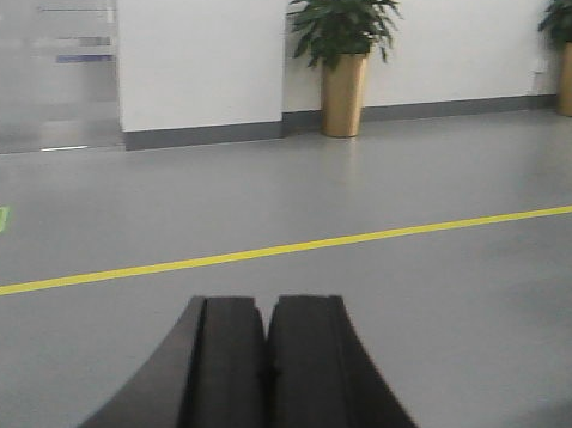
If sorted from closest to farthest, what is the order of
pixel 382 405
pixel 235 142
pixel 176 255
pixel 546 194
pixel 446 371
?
1. pixel 382 405
2. pixel 446 371
3. pixel 176 255
4. pixel 546 194
5. pixel 235 142

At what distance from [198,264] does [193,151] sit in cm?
135.8

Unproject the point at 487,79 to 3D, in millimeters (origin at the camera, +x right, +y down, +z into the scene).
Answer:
(1444, -970, 4305)

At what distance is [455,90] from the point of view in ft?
13.867

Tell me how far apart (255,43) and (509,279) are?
2.010 metres

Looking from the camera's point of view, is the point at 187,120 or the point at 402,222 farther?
the point at 187,120

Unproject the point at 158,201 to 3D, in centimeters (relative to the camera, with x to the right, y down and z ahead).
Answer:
(-55.8, -5.5, 258.9)

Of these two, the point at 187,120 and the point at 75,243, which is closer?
the point at 75,243

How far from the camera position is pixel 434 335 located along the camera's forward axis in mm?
1746

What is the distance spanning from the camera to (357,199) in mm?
2700

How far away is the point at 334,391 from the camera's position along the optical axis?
0.099 meters

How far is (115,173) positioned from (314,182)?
98.3 cm

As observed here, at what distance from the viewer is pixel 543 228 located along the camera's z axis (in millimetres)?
2443

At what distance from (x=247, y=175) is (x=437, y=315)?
137.4 centimetres

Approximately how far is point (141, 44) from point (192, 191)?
0.984 m

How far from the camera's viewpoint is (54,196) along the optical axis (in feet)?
8.556

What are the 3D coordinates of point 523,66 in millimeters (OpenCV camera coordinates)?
(1729, -1083, 4388)

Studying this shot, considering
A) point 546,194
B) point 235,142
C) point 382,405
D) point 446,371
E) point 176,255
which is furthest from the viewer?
point 235,142

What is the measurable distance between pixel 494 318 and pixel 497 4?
118.23 inches

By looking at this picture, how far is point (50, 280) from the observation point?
6.374 ft

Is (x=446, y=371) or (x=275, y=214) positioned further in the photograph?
(x=275, y=214)

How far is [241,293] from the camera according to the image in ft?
6.276

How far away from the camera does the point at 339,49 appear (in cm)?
346.8
